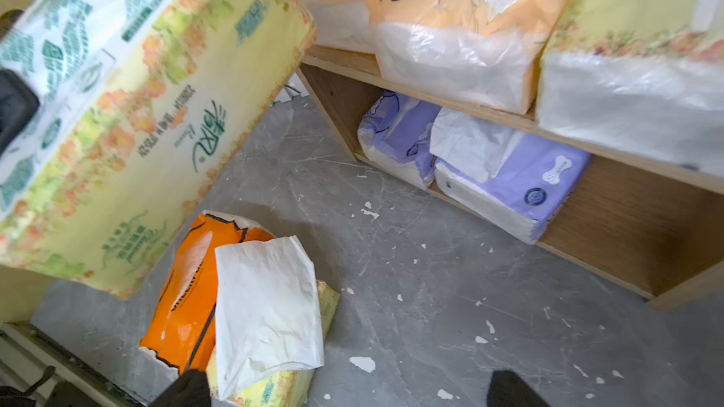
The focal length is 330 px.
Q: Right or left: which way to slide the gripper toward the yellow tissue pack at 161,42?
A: I'm going with left.
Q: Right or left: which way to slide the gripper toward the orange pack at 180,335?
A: I'm going with left.
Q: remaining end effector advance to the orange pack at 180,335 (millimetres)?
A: Approximately 166 millimetres.
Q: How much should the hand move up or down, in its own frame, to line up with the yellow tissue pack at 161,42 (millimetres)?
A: Move 82 millimetres up.
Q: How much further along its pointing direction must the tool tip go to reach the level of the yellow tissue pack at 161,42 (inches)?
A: The yellow tissue pack at 161,42 is 1.9 inches ahead.
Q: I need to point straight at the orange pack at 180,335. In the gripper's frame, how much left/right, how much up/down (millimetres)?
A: You'd move 159 millimetres left and 164 millimetres down.
